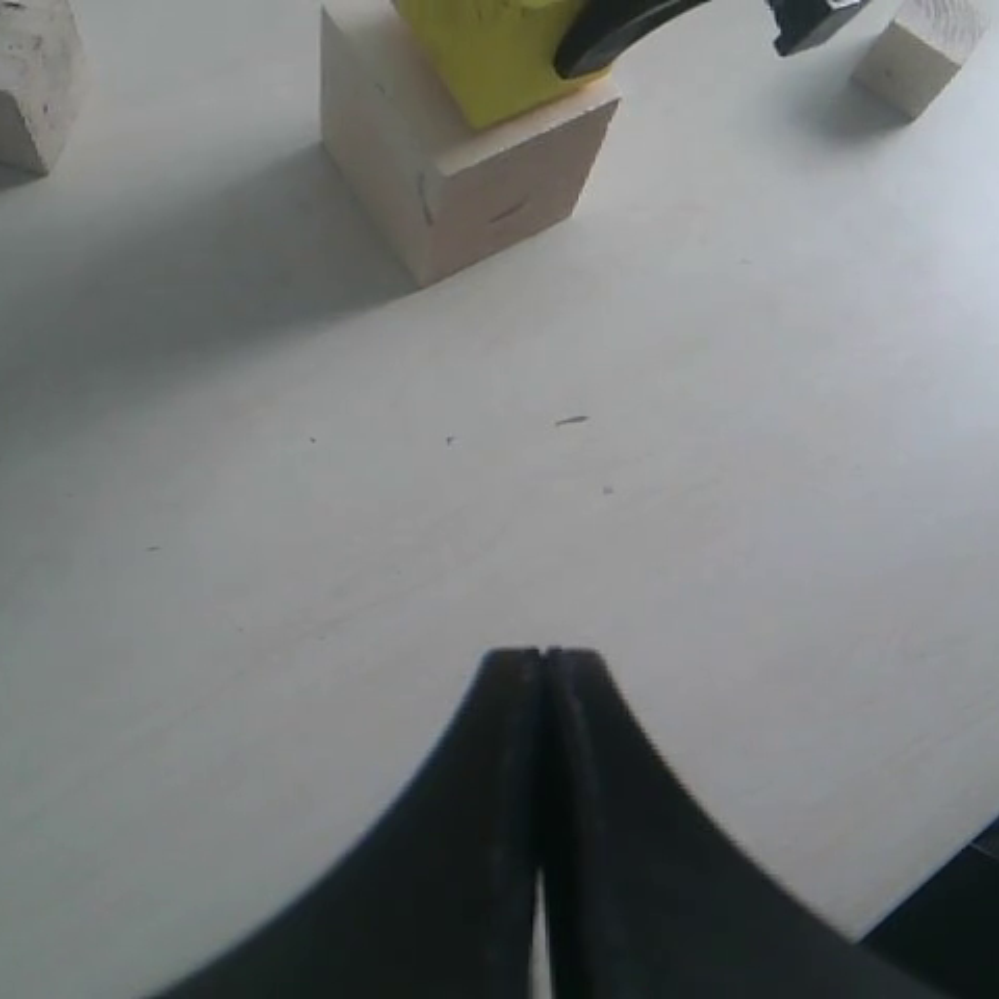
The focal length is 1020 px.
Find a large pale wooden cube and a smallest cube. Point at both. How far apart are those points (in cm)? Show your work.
Large pale wooden cube: pixel (454, 192), depth ≈ 36.1 cm
Smallest cube: pixel (931, 40), depth ≈ 46.8 cm
Gap across the image ≈ 22.8 cm
Depth gap = 46.8 − 36.1 = 10.7 cm
Straight-line distance = √(gap across the image² + depth gap²) = √(22.8² + 10.7²) = 25.2 cm
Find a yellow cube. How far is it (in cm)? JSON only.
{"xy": [492, 46], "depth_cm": 30.5}
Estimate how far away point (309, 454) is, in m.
0.388
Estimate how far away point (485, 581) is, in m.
0.385
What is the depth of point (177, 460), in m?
0.377
